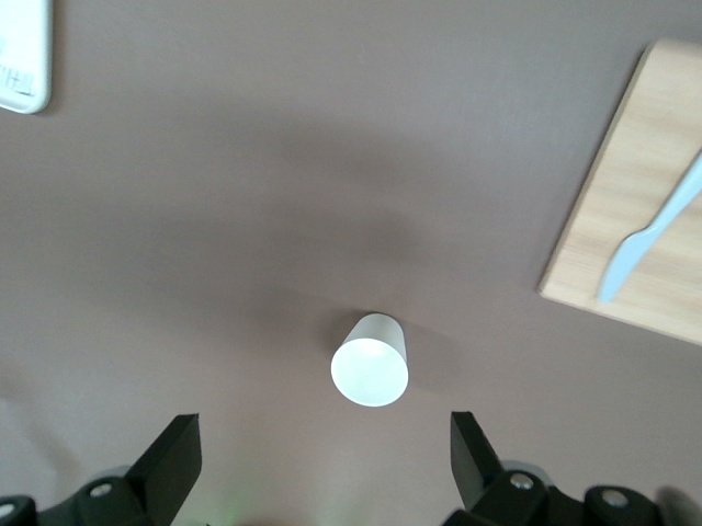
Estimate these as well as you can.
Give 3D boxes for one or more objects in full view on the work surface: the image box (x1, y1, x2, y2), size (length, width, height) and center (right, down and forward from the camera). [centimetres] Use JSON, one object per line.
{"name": "white plastic object", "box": [331, 313, 409, 407], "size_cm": [7.4, 7.2, 8.2], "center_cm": [2.5, 9.6, 45.2]}

